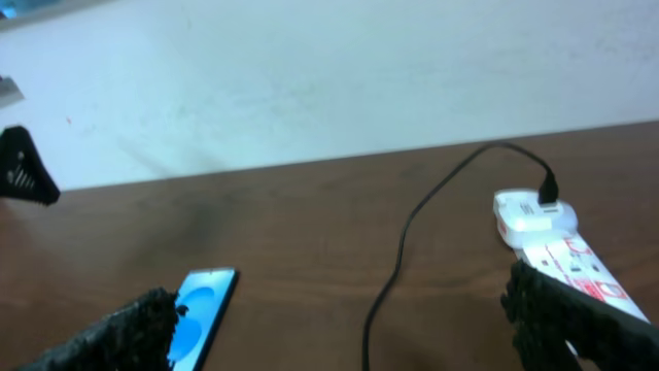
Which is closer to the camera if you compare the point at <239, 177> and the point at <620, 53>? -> Closer: the point at <620, 53>
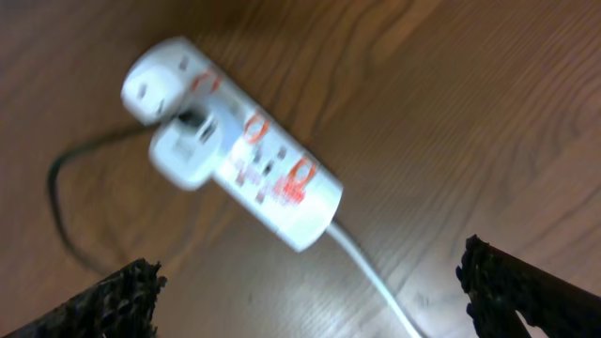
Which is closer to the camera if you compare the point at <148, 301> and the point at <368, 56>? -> Closer: the point at <148, 301>
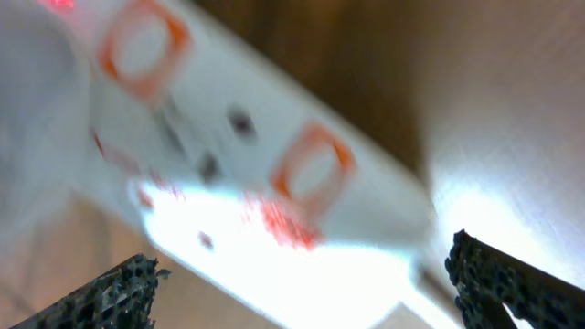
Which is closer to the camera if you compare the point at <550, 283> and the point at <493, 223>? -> Closer: the point at <550, 283>
